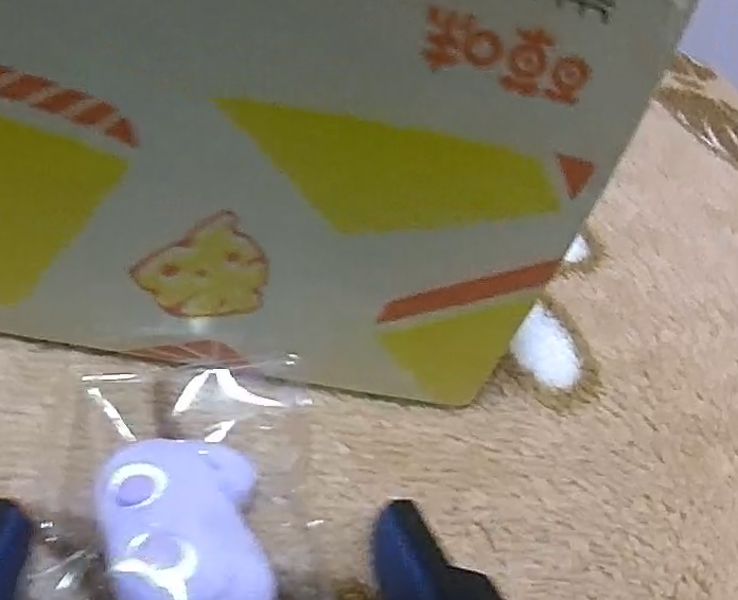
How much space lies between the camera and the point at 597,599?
122 millimetres

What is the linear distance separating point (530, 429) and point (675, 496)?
4.3cm

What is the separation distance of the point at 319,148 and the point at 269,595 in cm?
7.0

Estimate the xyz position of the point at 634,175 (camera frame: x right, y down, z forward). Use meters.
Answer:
(0.101, -0.046, 0.228)

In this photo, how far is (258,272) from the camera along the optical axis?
11.1 cm

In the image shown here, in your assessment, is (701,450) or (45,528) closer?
(45,528)

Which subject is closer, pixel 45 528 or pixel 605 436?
pixel 45 528

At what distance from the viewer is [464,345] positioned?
12.7 centimetres

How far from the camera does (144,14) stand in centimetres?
7.4

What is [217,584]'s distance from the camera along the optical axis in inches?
3.72

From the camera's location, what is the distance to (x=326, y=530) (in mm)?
119

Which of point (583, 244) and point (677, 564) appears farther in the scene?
point (583, 244)

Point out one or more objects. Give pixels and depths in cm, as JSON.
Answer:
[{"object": "bagged purple toy", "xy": [185, 550], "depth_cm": 9.7}]

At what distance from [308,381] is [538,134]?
0.07 metres

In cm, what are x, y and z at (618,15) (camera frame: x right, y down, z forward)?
(3.4, -3.6, 7.5)

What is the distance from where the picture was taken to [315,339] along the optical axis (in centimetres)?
12.6

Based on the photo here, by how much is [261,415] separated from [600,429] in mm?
81

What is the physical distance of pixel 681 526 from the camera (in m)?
0.14
